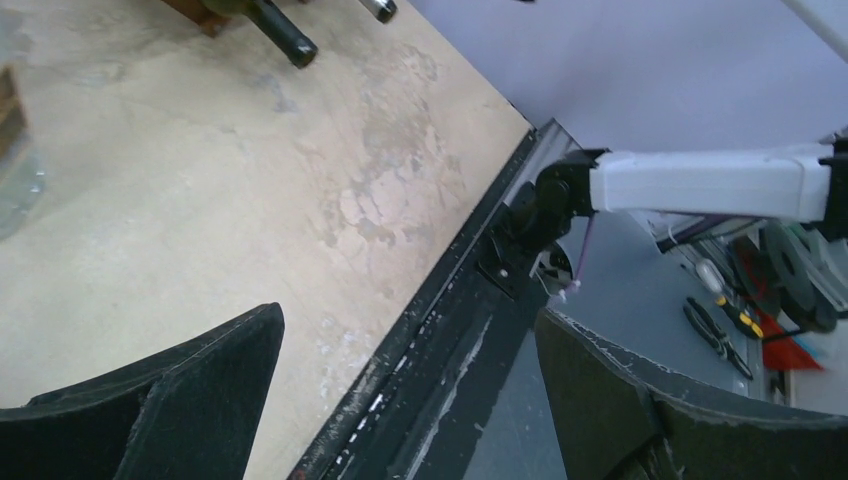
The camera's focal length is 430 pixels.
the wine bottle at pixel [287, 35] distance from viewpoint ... 16.3 inches
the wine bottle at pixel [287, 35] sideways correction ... 5.1 inches to the left
